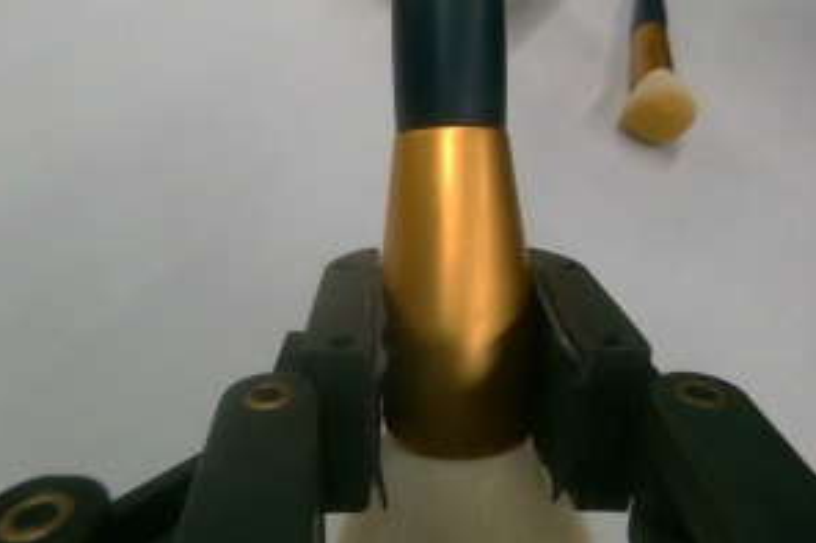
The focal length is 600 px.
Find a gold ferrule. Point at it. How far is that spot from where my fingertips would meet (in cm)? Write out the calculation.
Where the fingertips would meet: at (445, 302), depth ≈ 11.4 cm
Gold ferrule: at (456, 279), depth ≈ 7.2 cm
Ahead = object depth - fingertip depth = 7.2 - 11.4 = -4.2 cm
Right of the fingertips ≈ -0.2 cm
Down from the fingertips ≈ -0.5 cm
Straight-line distance = sqrt(ahead^2 + right^2 + down^2) = sqrt((-4.2)^2 + (-0.2)^2 + (-0.5)^2) = 4.2 cm
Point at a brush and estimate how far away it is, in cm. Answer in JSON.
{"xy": [464, 475], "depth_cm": 7.6}
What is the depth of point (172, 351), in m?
0.183
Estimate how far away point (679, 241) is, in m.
0.247
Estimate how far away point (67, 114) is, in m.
0.224
